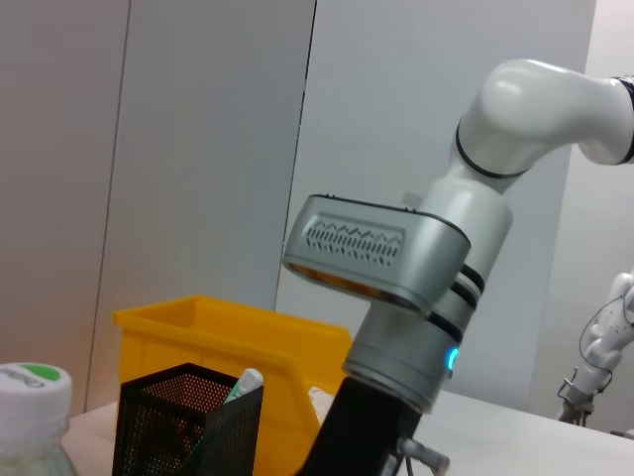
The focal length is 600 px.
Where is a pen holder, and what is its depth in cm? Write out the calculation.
Pixel: (169, 426)
Opposite edges: (117, 419), (260, 419)
Size in the image = 260 - 117 = 143 px
Actual size ≈ 9.7 cm
Distance from the camera = focal length · actual size / size in the image = 600 · 9.7 / 143 = 40.7 cm
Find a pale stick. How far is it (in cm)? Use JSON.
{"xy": [244, 382], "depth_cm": 43.4}
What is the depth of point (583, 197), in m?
2.393
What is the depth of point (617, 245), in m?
2.364
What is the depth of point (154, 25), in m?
0.618
